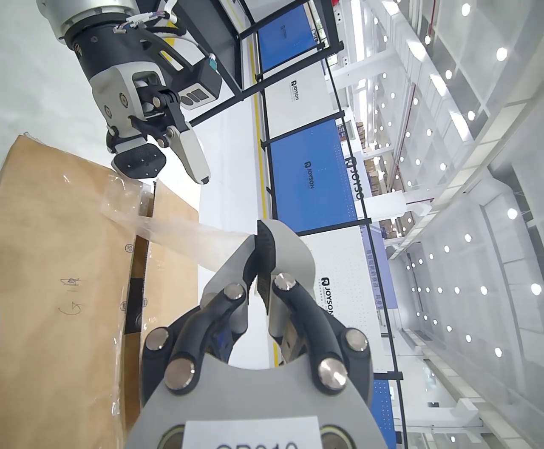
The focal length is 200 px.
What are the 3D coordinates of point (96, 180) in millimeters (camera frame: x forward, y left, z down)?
(211, 172, -50)

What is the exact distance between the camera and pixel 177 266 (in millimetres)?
289

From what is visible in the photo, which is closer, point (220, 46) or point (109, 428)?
point (109, 428)

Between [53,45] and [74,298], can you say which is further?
[53,45]

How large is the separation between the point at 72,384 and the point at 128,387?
0.055 meters

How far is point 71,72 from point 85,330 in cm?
47.3

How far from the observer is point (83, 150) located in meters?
0.363

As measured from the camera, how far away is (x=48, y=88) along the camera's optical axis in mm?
320

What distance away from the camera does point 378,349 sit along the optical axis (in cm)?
189.5

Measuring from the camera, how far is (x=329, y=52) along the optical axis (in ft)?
1.793

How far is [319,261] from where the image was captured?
2310mm

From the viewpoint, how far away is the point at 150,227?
9.57 inches

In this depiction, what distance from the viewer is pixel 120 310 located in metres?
0.208

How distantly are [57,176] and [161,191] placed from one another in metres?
0.103

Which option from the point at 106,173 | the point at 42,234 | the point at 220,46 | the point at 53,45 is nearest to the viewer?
the point at 42,234

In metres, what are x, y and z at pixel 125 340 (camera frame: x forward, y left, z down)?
(0.212, 0.140, 0.116)

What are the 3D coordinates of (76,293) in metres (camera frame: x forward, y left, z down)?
(0.183, 0.166, 0.058)

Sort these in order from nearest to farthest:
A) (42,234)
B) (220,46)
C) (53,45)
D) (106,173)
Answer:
(42,234), (106,173), (53,45), (220,46)

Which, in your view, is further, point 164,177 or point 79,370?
point 164,177

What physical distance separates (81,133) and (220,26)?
60.8 cm

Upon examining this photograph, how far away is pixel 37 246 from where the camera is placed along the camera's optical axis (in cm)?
16.8

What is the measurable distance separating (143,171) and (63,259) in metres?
0.119

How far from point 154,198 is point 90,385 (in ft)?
0.637
